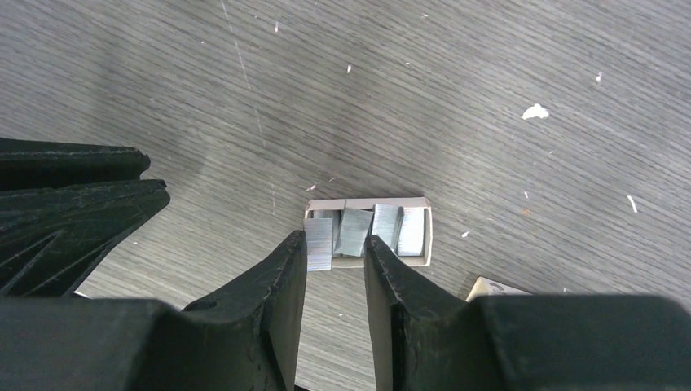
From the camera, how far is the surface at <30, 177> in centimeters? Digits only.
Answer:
11.2
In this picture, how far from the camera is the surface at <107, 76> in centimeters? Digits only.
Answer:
15.8
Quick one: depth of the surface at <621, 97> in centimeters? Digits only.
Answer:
14.7
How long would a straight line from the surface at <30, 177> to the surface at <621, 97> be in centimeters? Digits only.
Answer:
22.4
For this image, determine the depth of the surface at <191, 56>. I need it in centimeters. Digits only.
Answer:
15.3
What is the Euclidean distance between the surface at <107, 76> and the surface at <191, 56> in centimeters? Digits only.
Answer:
4.1
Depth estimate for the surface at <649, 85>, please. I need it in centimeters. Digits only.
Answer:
14.5
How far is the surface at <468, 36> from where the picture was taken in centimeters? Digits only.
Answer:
14.4
